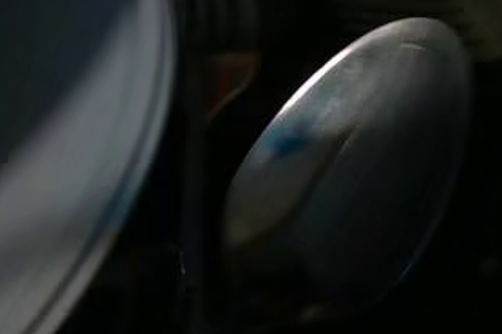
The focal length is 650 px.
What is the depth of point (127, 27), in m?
0.154
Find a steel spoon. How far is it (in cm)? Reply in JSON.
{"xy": [353, 170], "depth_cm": 12.3}
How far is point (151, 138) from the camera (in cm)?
14.1
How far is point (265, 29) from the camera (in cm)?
17.0
